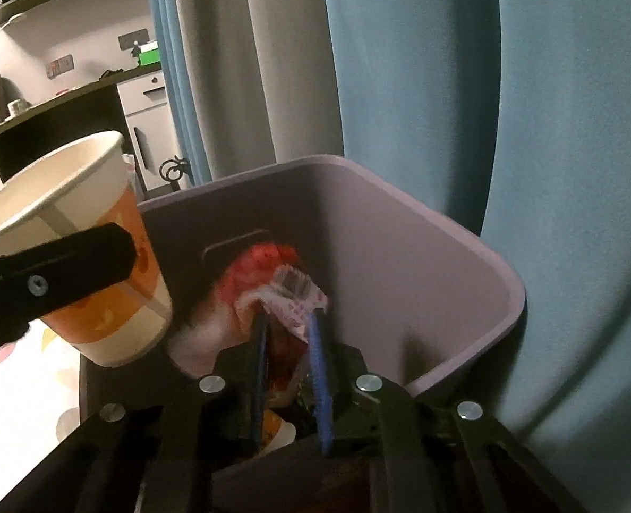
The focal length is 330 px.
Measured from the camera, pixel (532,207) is 13.9 centimeters away.
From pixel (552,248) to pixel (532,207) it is 2.4 centimeters.
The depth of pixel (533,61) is 10.5 centimeters.
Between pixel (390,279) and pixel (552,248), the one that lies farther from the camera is pixel (390,279).
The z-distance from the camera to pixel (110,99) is 108.8 centimeters.
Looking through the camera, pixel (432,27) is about 15.6 centimeters away.
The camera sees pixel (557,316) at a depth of 13.6 centimeters.
